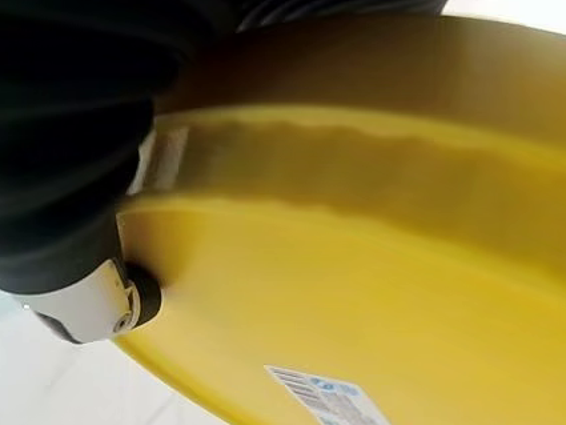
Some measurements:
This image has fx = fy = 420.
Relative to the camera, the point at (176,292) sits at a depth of 124 mm.
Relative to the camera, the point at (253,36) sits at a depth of 76 mm.
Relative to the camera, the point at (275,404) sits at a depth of 181 mm.
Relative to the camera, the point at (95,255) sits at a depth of 75 mm.
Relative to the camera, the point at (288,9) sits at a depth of 74 mm.
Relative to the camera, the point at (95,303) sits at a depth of 89 mm.
